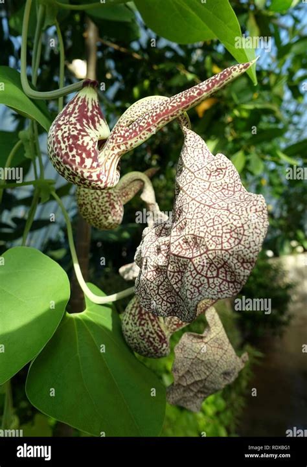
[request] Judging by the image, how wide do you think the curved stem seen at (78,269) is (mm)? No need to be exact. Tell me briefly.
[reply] Maybe 3 millimetres.
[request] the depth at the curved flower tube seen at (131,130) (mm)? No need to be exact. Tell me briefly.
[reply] Somewhere near 316 millimetres.
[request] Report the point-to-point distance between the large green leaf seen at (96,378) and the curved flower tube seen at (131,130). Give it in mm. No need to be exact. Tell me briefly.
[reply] That's roughly 141 millimetres.
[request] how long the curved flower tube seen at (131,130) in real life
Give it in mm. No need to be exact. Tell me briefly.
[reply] Best guess, 104 millimetres.
